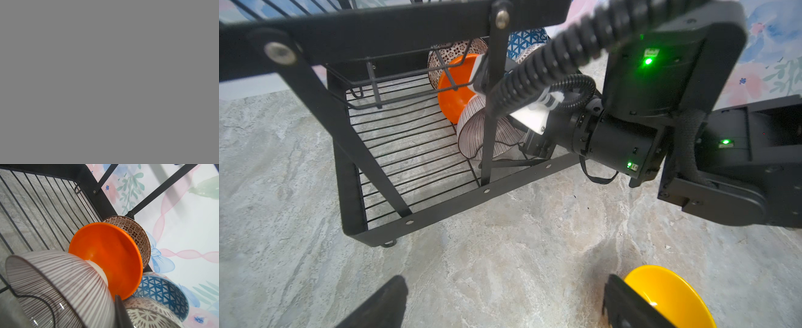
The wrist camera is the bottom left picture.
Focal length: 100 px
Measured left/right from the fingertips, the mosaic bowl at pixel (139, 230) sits 5.2 cm to the right.
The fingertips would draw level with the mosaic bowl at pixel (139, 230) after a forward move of 8.7 cm.
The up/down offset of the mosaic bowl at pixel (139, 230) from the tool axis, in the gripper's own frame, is 3.7 cm up.
